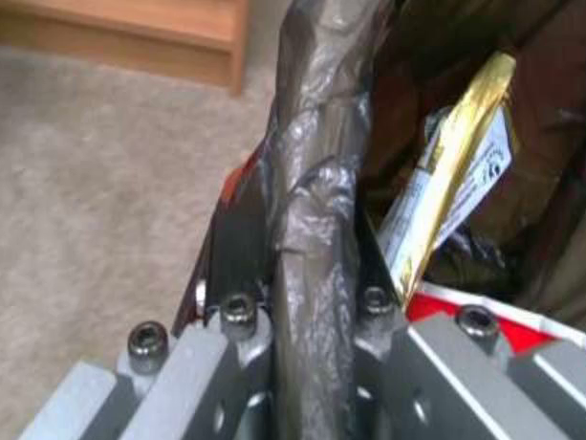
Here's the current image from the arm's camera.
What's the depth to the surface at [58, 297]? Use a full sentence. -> In this image, the depth of the surface at [58, 297] is roughly 19.2 in.
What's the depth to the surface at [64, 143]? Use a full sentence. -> In this image, the depth of the surface at [64, 143] is roughly 23.4 in.
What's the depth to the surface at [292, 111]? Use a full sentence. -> In this image, the depth of the surface at [292, 111] is roughly 4.5 in.
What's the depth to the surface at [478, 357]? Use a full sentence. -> In this image, the depth of the surface at [478, 357] is roughly 3.4 in.
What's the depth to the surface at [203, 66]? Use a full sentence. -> In this image, the depth of the surface at [203, 66] is roughly 27.2 in.
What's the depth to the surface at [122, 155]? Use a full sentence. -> In this image, the depth of the surface at [122, 155] is roughly 23.8 in.
